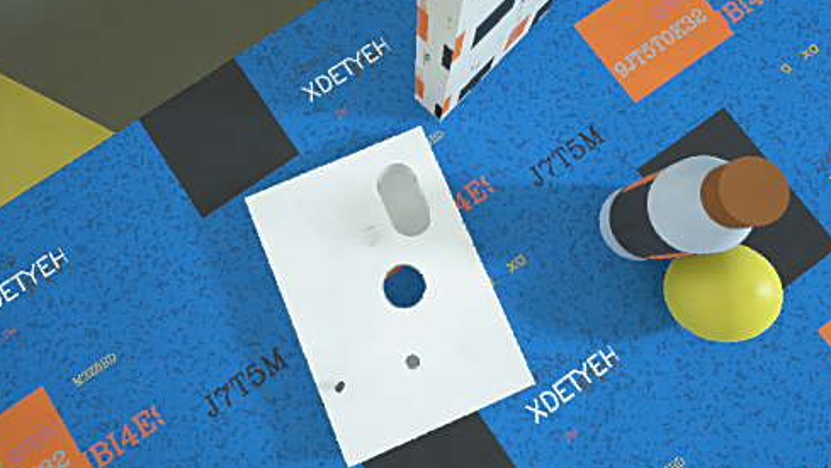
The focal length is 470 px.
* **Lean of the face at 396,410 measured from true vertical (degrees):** 90
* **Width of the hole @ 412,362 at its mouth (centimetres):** 1
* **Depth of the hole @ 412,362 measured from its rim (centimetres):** 1
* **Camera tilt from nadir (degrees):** 6
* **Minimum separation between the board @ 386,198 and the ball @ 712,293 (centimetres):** 9
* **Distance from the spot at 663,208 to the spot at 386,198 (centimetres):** 16
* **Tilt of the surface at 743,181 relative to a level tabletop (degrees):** 0
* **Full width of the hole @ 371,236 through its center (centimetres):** 1
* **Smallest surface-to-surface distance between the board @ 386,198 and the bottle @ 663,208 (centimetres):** 8
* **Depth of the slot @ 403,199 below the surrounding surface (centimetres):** 2
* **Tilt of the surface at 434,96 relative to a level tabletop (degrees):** 90
